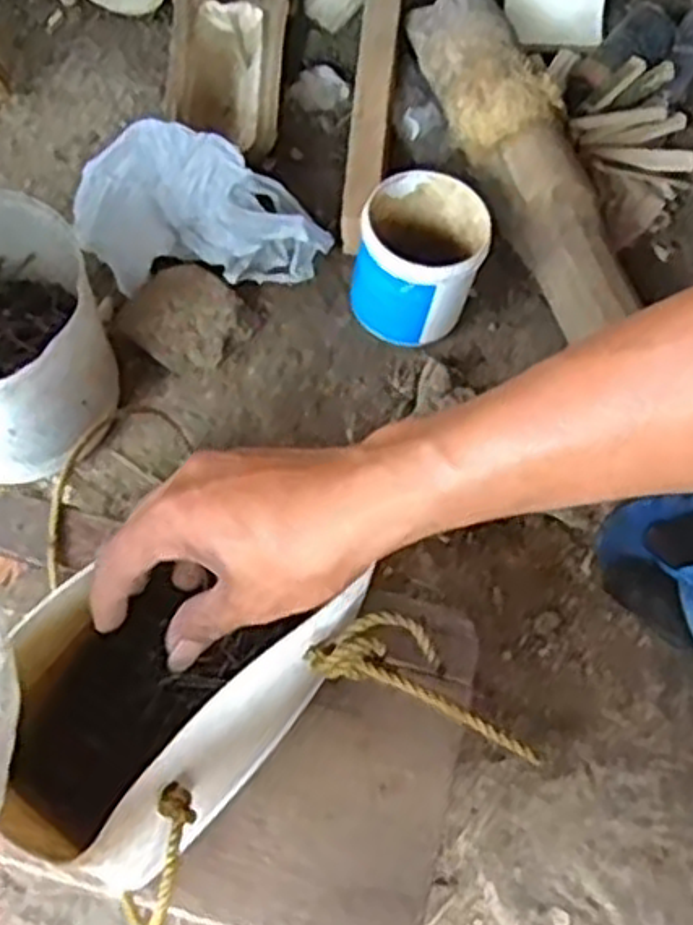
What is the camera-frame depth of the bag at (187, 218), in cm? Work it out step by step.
Opposite edges: (76, 235), (331, 235)
True span parallel to the image plane: about 20.2 cm
Span in pixels = 331 - 76 = 255 px
Focal length: about 1000 px
Distance = focal length * true span / span in pixels = 1000 * 20.2 / 255 = 79.2 cm
